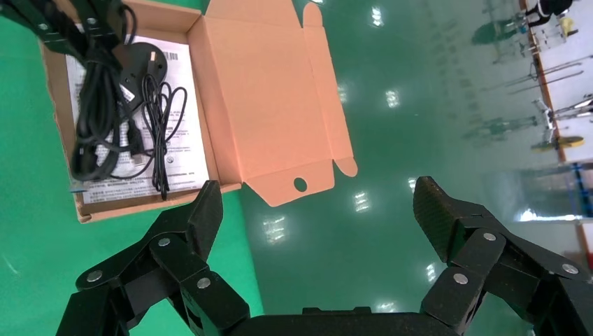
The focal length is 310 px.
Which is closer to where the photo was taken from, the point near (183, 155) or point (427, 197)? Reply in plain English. Point (427, 197) is nearer.
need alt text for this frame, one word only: Cables
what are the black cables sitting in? an open cardboard box
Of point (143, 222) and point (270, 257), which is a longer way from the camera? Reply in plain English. Point (270, 257), by depth.
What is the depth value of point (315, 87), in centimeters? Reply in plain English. Depth: 49.5 centimeters.
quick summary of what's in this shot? A wrist-camera view of black gripper fingers near an open cardboard box holding black cables and printed paper on a green surface, with a shiny green floor beyond.
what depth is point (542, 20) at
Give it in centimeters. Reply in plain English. Looks like 413.9 centimeters.
